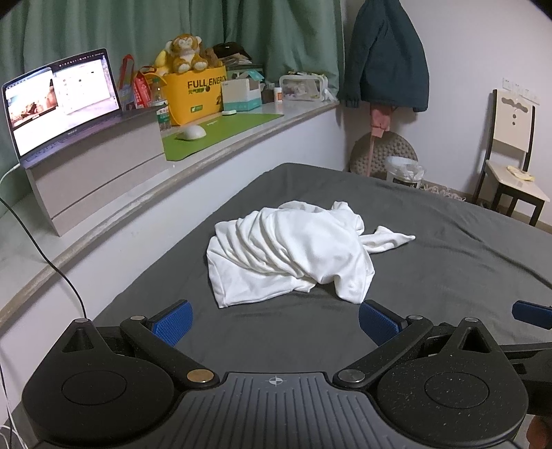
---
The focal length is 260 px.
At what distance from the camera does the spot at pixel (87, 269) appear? The camera is 39.4 centimetres from the spot at pixel (87, 269).
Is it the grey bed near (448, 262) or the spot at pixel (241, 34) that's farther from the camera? The spot at pixel (241, 34), it's more distant.
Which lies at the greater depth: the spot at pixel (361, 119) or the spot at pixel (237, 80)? The spot at pixel (361, 119), I'd say.
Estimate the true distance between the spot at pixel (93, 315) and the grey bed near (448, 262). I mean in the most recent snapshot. Around 74.4 centimetres, point to point.
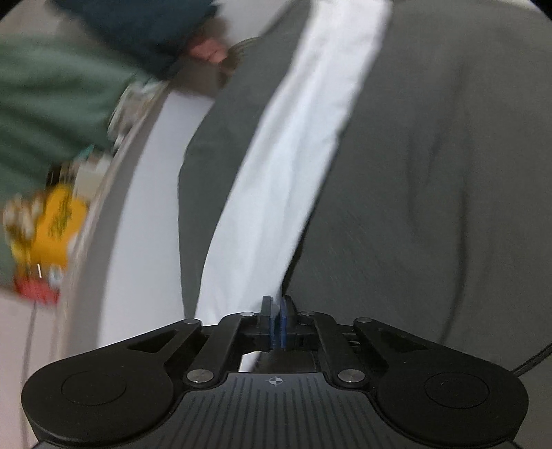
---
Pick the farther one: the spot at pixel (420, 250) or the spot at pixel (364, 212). That's the spot at pixel (364, 212).
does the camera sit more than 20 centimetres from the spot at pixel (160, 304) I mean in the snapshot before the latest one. yes
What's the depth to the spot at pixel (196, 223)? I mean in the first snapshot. It's roughly 63.3 centimetres from the lens.
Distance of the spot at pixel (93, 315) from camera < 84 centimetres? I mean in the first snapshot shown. yes
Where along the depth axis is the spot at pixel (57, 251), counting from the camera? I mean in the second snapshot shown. The spot at pixel (57, 251) sits about 61.2 centimetres away.
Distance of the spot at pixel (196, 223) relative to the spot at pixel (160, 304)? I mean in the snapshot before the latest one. I'd say 24.9 centimetres.
